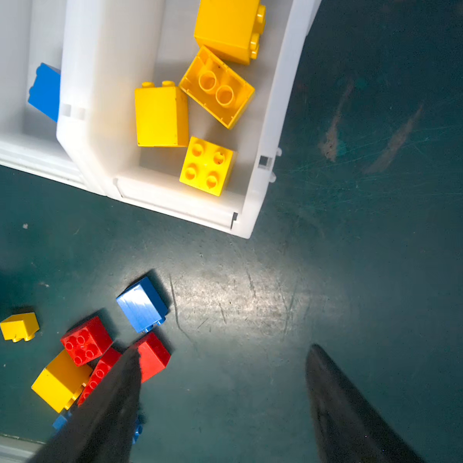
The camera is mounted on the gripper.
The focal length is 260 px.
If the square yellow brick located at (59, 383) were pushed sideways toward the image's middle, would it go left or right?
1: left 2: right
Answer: 2: right
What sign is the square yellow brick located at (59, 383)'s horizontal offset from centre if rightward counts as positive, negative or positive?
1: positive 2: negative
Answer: 2: negative
